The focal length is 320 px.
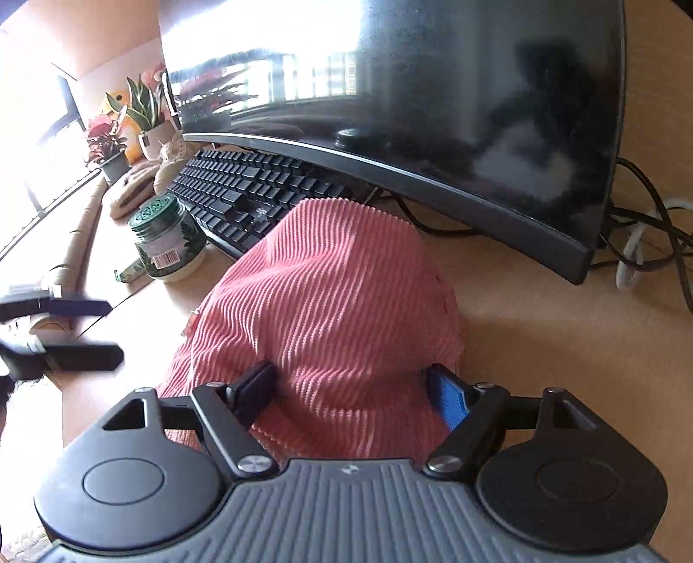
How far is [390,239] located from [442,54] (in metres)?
0.10

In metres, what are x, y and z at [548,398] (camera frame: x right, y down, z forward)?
(0.058, 0.031, 0.083)

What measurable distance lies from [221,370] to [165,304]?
0.23 m

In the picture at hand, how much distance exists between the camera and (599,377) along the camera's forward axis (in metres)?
0.16

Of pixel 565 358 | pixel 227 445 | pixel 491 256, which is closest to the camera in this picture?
pixel 227 445

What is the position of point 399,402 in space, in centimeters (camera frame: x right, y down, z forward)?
(1.8, 4.3, 12.6)

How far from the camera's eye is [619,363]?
163 millimetres

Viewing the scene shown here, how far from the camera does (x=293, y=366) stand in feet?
0.42

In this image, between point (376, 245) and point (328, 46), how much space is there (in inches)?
5.52

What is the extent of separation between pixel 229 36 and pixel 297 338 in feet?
1.07

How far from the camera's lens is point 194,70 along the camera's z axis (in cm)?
34.7

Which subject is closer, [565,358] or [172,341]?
[565,358]

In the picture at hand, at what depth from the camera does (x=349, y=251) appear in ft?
0.47

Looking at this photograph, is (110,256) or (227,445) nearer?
(227,445)

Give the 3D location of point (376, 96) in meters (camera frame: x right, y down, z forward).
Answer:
(0.012, -0.116, 0.163)

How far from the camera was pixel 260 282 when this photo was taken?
14.8cm

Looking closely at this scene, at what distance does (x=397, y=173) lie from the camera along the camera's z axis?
177mm

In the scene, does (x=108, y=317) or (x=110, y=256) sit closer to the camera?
(x=108, y=317)

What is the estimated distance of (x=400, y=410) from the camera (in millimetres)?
125

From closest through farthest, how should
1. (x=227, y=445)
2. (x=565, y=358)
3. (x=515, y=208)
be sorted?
(x=227, y=445) → (x=515, y=208) → (x=565, y=358)

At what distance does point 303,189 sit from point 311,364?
207mm

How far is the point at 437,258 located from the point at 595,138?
0.19 metres

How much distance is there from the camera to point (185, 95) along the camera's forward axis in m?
0.42
